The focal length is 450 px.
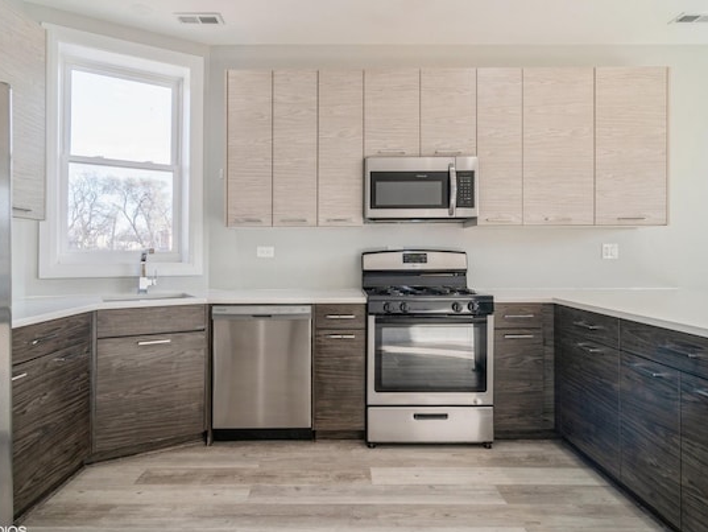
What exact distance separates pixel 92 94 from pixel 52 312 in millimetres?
1668

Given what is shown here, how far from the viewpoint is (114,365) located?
2.46 meters

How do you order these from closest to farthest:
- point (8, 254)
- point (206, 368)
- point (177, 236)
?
point (8, 254) → point (206, 368) → point (177, 236)

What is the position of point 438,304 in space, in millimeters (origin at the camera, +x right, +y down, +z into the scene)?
(509, 231, 2747)

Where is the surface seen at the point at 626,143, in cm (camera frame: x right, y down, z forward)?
(180, -81, 303)

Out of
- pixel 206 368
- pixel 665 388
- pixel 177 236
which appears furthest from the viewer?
pixel 177 236

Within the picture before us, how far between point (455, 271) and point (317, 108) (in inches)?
58.7

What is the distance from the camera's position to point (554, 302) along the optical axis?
284 cm

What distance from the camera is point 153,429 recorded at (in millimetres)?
2578

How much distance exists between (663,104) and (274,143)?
8.46 feet

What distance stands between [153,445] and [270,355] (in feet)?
2.76

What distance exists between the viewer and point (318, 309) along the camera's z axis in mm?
2779

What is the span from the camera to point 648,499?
6.54 feet

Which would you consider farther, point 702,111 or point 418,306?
point 702,111

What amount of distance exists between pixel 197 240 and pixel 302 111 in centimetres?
117

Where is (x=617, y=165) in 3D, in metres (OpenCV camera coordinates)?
(1.75, -0.67, 3.03)

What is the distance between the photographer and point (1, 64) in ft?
6.91

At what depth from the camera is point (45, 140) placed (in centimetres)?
251

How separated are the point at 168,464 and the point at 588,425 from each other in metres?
2.30

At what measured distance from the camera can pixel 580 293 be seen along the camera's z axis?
300cm

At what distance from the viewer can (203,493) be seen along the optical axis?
2.18 metres

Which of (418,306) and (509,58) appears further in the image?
(509,58)

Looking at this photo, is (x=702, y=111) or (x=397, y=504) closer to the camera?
(x=397, y=504)
